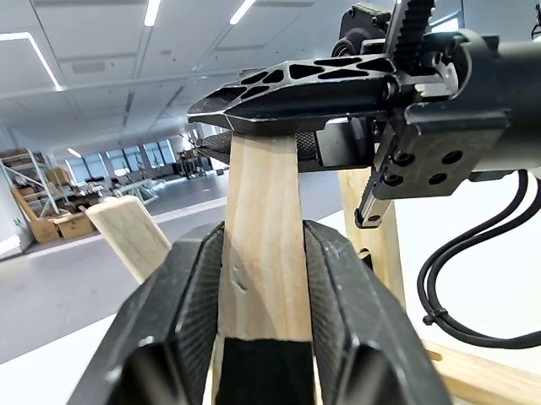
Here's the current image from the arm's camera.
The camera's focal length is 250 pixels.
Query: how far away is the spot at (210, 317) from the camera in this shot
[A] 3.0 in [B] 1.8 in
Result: A
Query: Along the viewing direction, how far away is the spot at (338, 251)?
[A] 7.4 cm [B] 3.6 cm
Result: A
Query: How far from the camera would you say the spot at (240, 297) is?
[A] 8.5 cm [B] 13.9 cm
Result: A
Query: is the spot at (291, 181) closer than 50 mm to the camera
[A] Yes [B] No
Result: B
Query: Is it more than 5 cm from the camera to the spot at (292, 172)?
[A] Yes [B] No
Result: A
